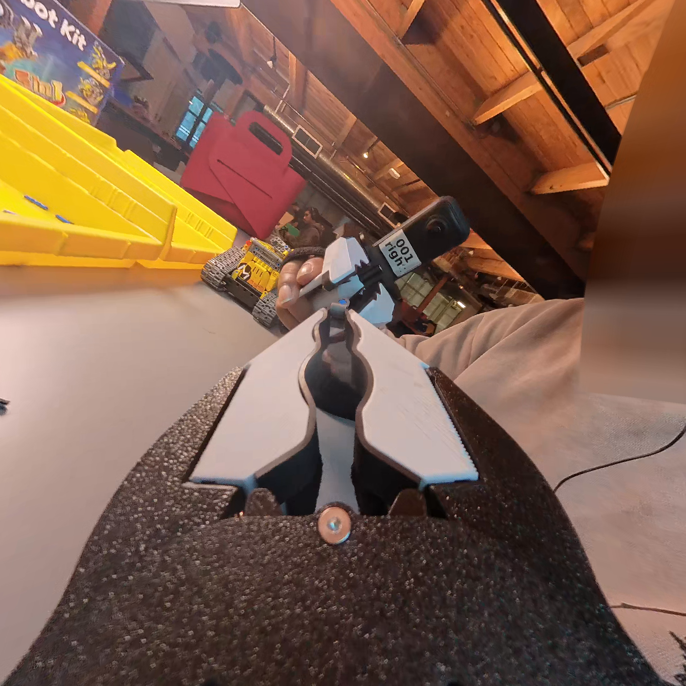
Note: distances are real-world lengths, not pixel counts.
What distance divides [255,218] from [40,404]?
3.098 ft

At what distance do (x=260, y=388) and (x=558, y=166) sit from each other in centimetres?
493.5

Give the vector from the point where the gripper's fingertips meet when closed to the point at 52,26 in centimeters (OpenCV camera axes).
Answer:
(-40.6, -42.8, 24.9)

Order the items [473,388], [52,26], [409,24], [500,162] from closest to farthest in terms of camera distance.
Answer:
[473,388]
[52,26]
[409,24]
[500,162]

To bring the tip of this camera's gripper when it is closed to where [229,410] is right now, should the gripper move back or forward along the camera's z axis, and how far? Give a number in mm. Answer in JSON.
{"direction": "back", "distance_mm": 72}

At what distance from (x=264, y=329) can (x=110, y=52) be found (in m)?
0.508

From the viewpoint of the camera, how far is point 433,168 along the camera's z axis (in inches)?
148.87

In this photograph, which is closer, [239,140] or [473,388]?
[473,388]

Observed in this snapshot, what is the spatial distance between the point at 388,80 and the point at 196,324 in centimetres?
430.4

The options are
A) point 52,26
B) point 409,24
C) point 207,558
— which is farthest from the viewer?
point 409,24

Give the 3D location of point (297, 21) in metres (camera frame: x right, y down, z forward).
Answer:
(-0.499, -3.487, 3.126)

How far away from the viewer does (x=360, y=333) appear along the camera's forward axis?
0.116 meters

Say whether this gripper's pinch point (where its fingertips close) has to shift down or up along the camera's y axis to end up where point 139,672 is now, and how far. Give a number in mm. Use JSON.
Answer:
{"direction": "down", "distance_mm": 57}

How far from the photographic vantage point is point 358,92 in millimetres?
3415

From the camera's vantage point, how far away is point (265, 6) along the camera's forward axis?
10.122ft

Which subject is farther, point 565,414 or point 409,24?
point 409,24

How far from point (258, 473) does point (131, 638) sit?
0.029m

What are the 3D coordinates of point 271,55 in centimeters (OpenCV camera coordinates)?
(-117.2, -473.2, 473.2)

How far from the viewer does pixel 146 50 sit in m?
3.800

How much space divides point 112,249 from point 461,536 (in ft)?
1.311

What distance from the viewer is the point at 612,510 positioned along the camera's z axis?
7.04 inches

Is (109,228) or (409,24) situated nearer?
(109,228)

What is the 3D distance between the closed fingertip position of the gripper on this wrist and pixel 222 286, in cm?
43.7

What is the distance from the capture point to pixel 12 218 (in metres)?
0.215

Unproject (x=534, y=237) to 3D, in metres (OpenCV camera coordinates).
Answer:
(2.729, -1.506, 4.105)

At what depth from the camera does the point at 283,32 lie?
3.186 metres

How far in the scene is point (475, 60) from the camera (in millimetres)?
3102
